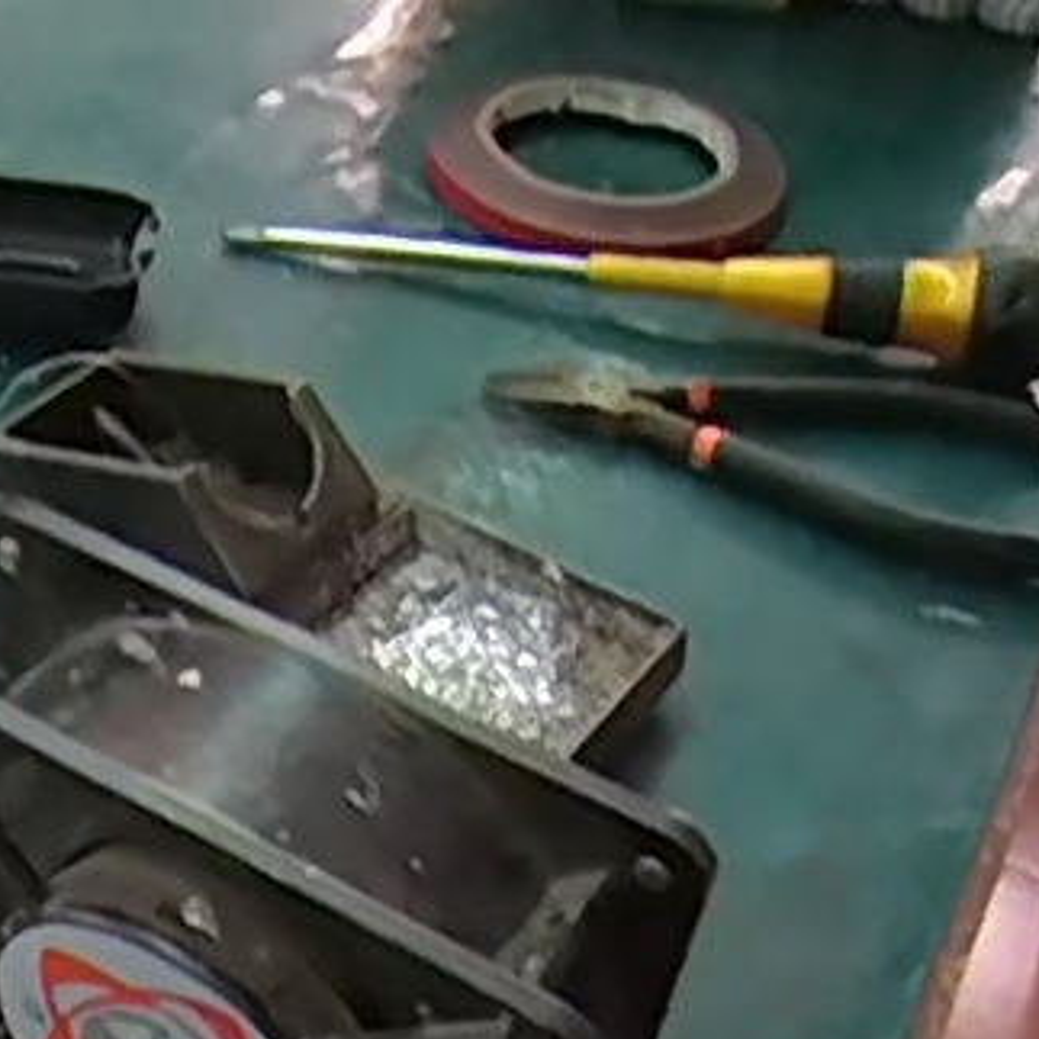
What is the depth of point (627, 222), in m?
0.57
